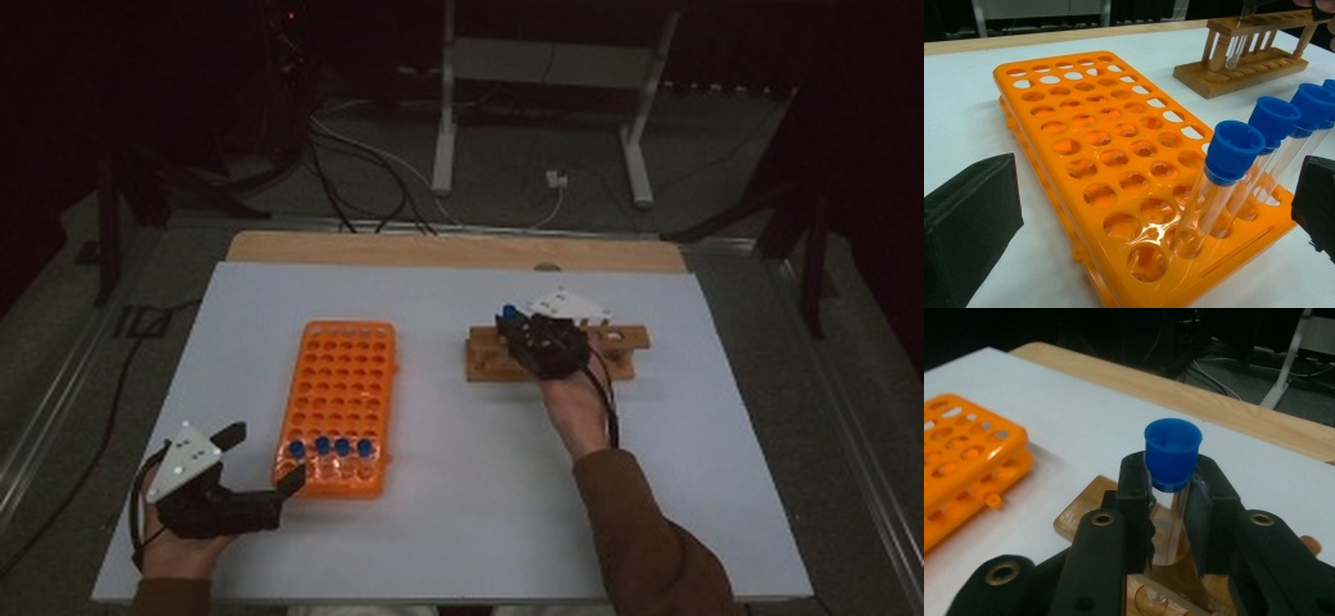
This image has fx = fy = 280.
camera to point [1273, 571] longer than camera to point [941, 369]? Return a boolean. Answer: False
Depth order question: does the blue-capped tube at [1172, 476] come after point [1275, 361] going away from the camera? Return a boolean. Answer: False
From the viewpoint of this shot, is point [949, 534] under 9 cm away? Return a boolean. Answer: False
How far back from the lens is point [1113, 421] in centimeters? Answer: 32.1
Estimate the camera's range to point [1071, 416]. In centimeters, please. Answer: 33.2
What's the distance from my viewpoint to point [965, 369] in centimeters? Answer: 42.8
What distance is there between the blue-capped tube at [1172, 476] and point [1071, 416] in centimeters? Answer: 27.9
